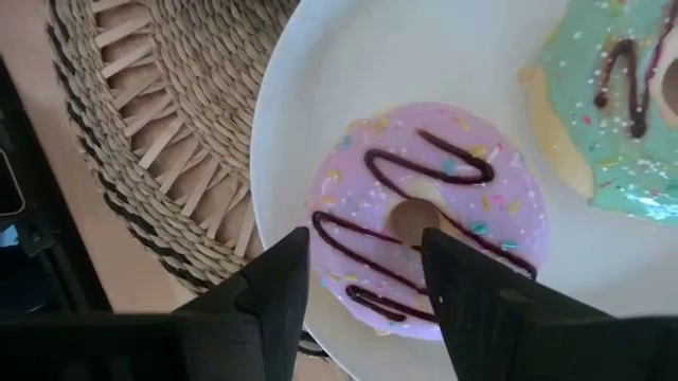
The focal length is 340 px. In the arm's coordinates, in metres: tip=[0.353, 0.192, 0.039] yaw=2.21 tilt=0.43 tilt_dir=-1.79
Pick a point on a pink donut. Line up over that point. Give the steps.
Pink donut: at (429, 212)
Spot straight below the gripper: (375, 243)
Error right in the picture ≈ 0.018 m
Error up in the picture ≈ 0.010 m
Picture right, in the arm's axes = (cos(yaw), sin(yaw)) = (cos(2.21), sin(2.21)) = (-0.597, 0.803)
Picture up, in the arm's axes = (-sin(yaw), cos(yaw)) = (-0.803, -0.597)
Move = error right × picture right + error up × picture up = 0.018 × (-0.597, 0.803) + 0.010 × (-0.803, -0.597) = (-0.019, 0.008) m
New position = tip + move = (0.353, 0.192) + (-0.019, 0.008) = (0.334, 0.200) m
Distance to move = √((-0.019)² + 0.008²) = 0.021 m
Already lined up (within 0.02 m)? 0.021 ≥ 0.02, so no
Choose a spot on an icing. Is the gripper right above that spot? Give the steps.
Icing: at (359, 238)
Spot straight below the gripper: (375, 243)
Error right in the picture ≈ -0.005 m
Error up in the picture ≈ 0.001 m
Picture right, in the arm's axes = (cos(yaw), sin(yaw)) = (cos(2.21), sin(2.21)) = (-0.597, 0.803)
Picture up, in the arm's axes = (-sin(yaw), cos(yaw)) = (-0.803, -0.597)
Move = error right × picture right + error up × picture up = -0.005 × (-0.597, 0.803) + 0.001 × (-0.803, -0.597) = (0.002, -0.005) m
New position = tip + move = (0.353, 0.192) + (0.002, -0.005) = (0.355, 0.187) m
Distance to move = √(0.002² + (-0.005)²) = 0.005 m
Lined up (within 0.02 m)? 0.005 < 0.02, so yes
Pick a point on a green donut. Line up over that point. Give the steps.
Green donut: at (620, 101)
Spot straight below the gripper: (375, 243)
Error right in the picture ≈ 0.069 m
Error up in the picture ≈ 0.044 m
Picture right, in the arm's axes = (cos(yaw), sin(yaw)) = (cos(2.21), sin(2.21)) = (-0.597, 0.803)
Picture up, in the arm's axes = (-sin(yaw), cos(yaw)) = (-0.803, -0.597)
Move = error right × picture right + error up × picture up = 0.069 × (-0.597, 0.803) + 0.044 × (-0.803, -0.597) = (-0.077, 0.029) m
New position = tip + move = (0.353, 0.192) + (-0.077, 0.029) = (0.276, 0.221) m
Distance to move = √((-0.077)² + 0.029²) = 0.082 m
Already lined up (within 0.02 m)? 0.082 ≥ 0.02, so no
